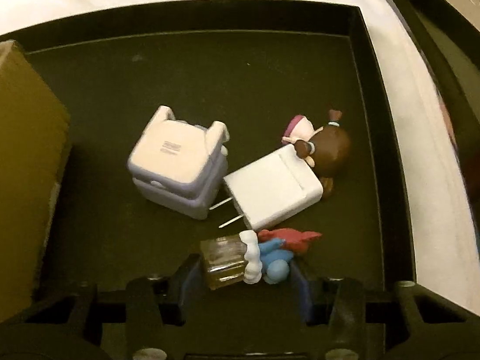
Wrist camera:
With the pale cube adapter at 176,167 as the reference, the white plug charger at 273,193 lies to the right in the picture.
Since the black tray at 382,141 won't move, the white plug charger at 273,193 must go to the right in the image to meet it.
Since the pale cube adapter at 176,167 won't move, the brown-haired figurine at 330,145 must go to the left in the image to meet it.
